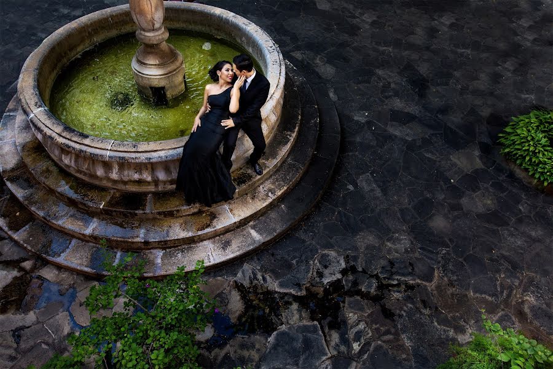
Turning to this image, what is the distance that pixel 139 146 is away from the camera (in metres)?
4.96

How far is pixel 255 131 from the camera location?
5.26 metres

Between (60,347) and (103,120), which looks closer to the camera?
(60,347)

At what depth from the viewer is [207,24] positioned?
280 inches

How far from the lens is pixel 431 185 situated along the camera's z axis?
6371mm

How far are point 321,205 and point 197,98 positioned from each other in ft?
8.71

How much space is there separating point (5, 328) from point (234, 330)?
2.68 metres

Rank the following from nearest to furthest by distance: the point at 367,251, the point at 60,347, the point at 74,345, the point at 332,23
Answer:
1. the point at 74,345
2. the point at 60,347
3. the point at 367,251
4. the point at 332,23

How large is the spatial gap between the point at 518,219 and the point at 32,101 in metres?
7.00

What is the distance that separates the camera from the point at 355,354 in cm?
477

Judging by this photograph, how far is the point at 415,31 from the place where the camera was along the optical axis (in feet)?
28.8

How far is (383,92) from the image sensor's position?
24.8 feet

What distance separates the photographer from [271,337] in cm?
484

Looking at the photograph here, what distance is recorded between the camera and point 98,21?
6715 mm

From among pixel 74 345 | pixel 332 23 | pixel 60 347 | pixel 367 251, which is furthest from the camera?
pixel 332 23

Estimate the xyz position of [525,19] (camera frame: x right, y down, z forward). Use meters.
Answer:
(5.60, -3.69, 9.17)

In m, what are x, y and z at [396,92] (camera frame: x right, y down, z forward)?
(2.22, -1.71, 7.59)

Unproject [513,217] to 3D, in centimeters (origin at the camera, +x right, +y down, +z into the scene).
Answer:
(353, 49, 607)

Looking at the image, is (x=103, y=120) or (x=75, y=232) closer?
(x=75, y=232)

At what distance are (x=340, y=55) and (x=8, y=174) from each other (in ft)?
20.2

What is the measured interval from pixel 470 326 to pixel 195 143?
13.2 ft

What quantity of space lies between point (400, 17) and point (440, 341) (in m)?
7.02

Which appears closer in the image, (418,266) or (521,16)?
(418,266)
